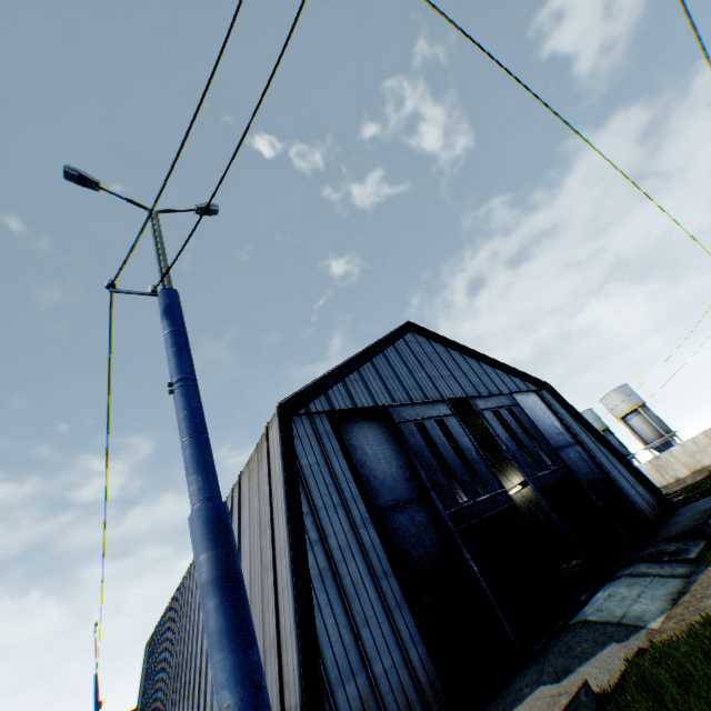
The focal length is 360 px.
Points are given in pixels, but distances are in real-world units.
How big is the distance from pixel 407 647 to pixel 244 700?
36.4 ft

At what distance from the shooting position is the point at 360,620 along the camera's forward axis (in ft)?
34.7

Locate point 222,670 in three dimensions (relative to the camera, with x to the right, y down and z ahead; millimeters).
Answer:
(-825, 1957, 2209)

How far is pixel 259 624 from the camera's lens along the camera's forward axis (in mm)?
11867

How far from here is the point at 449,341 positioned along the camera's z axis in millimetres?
25531

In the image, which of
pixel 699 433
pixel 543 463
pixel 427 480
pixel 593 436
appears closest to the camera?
pixel 427 480

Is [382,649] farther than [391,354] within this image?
No

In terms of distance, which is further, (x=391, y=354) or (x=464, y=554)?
(x=391, y=354)

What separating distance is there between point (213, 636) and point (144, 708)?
47229 mm

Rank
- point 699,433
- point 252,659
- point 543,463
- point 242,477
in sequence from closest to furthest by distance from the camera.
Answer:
1. point 252,659
2. point 242,477
3. point 543,463
4. point 699,433

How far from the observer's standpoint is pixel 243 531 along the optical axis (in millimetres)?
15367

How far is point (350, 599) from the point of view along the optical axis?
10859mm

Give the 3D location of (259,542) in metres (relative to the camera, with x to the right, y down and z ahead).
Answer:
(-3.61, 7.03, 13.34)

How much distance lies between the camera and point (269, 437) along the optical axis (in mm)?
14586

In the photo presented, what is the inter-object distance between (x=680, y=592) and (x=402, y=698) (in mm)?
10986

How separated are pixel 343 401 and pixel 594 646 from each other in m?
11.9

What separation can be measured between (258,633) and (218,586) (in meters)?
12.3

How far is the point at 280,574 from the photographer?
1107cm

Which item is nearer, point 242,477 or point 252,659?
point 252,659

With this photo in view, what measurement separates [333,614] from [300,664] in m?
1.64

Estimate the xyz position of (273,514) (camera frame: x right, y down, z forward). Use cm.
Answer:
(-288, 562, 1252)

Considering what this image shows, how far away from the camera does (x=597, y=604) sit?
45.0ft

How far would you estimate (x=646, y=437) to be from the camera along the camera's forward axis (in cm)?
4566
